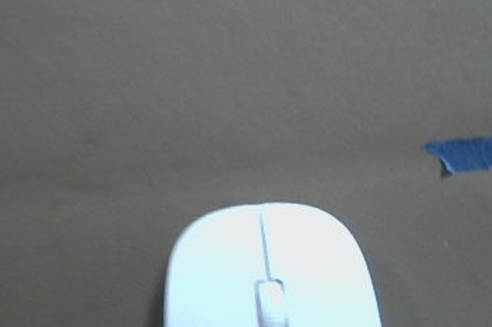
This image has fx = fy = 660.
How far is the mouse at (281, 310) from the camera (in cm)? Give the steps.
Real size ~ 5.5 cm
Endpoints: (165, 310), (377, 310)
Size in pixels = 377 - 165 = 212 px
Depth = focal length * real size / size in pixels = 660 * 5.5 / 212 = 17.1 cm
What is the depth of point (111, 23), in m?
0.204
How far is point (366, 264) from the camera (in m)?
0.193
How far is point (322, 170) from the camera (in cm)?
19.6
